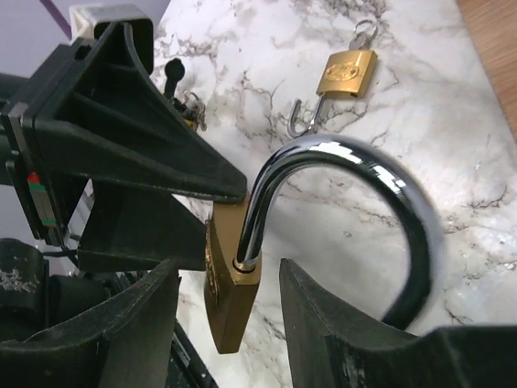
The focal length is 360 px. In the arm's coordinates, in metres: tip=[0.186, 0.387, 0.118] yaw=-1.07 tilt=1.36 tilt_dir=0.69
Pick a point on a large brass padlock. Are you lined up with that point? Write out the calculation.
Large brass padlock: pixel (229, 229)
Where the gripper would land if it went straight down: (228, 269)
Error right in the picture: about 0.012 m
Error up in the picture: about 0.010 m
Picture right, in the arm's axes = (cos(yaw), sin(yaw)) = (cos(-1.07), sin(-1.07)) = (0.480, -0.877)
Picture up, in the arm's axes = (-sin(yaw), cos(yaw)) = (0.877, 0.480)
Move = error right * picture right + error up * picture up = 0.012 * (0.480, -0.877) + 0.010 * (0.877, 0.480) = (0.015, -0.006) m
New position = tip + move = (0.186, 0.387) + (0.015, -0.006) = (0.201, 0.381) m
Distance to move = sqrt(0.015^2 + (-0.006)^2) = 0.016 m
Lined up (within 0.02 m)? 0.016 < 0.02, so yes
